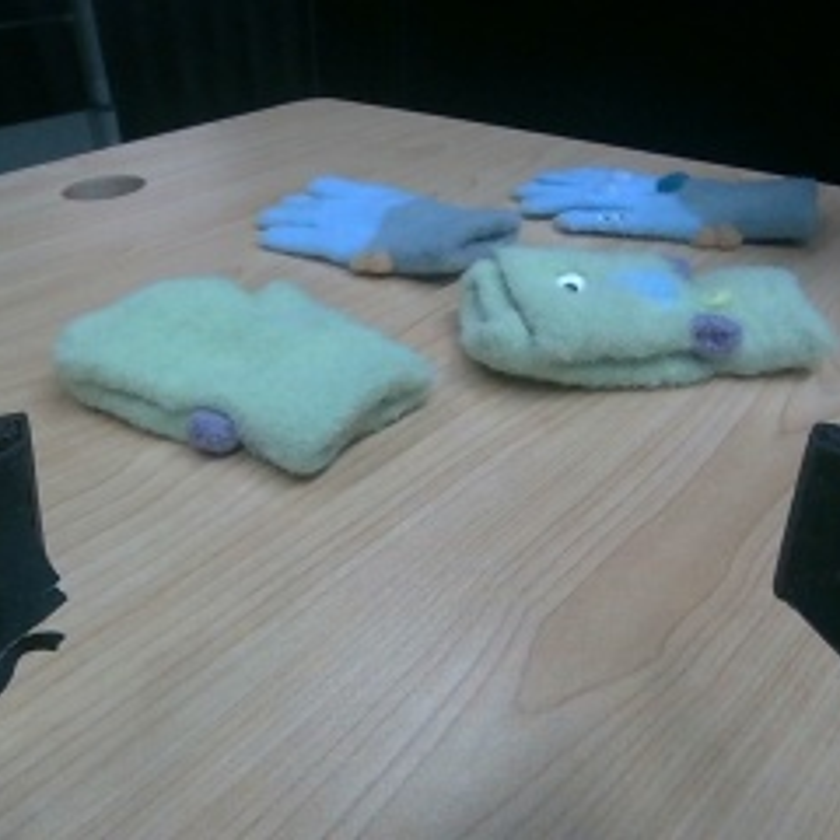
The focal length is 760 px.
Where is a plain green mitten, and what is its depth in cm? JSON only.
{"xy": [593, 320], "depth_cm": 23.4}
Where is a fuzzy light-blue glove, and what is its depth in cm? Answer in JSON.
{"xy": [614, 201], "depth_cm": 36.2}
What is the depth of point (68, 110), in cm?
173.1
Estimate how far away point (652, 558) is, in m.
0.181
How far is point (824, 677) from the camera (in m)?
0.151
